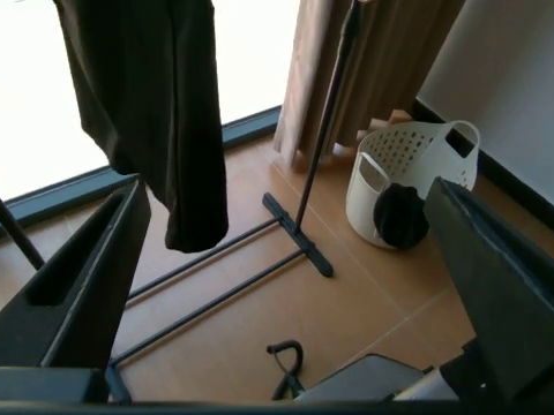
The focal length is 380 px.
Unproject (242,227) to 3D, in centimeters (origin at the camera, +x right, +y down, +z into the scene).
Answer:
(-12.1, 7.0, 130.6)

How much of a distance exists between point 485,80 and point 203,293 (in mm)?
1394

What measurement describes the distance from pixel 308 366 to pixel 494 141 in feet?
4.04

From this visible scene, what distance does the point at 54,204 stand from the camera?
1.30 metres

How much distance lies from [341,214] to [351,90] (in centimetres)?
46.7

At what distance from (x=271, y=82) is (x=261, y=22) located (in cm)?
28.2

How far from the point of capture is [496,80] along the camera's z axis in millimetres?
1526

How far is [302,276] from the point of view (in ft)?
4.12

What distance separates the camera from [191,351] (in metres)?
1.04

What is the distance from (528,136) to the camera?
1516 millimetres

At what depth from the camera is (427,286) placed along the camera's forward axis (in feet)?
4.38

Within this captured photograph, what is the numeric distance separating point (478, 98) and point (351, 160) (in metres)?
0.59

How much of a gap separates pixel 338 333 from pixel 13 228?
911 mm

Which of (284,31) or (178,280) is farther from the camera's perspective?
(284,31)

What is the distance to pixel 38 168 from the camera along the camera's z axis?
4.298 ft

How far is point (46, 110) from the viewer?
3.858 feet

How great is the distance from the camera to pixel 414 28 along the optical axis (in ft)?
4.51

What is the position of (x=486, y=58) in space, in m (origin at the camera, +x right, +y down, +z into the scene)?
(0.836, -0.598, 1.528)

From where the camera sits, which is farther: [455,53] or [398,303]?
[455,53]

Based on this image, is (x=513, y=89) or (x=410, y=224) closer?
(x=410, y=224)

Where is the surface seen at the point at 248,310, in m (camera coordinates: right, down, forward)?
(-0.088, 0.314, 1.140)
